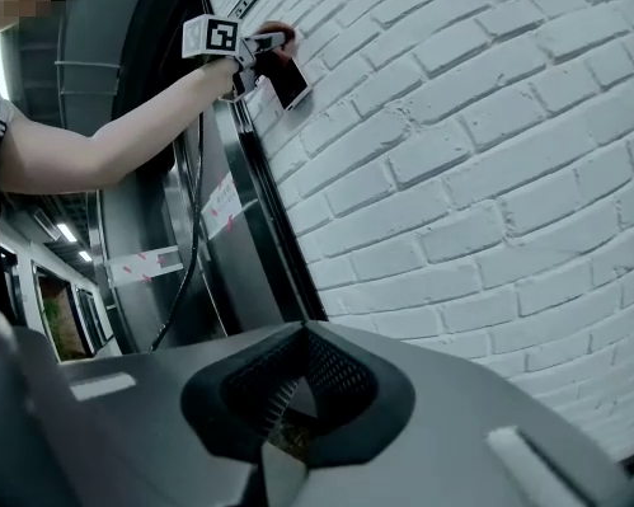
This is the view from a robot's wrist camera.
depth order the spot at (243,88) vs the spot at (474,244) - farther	The spot at (243,88)
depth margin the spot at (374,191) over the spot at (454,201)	6.2 cm
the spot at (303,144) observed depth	33.9 cm
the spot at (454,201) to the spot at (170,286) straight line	212.9 cm
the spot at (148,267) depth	144.9 cm
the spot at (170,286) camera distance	158.0 cm
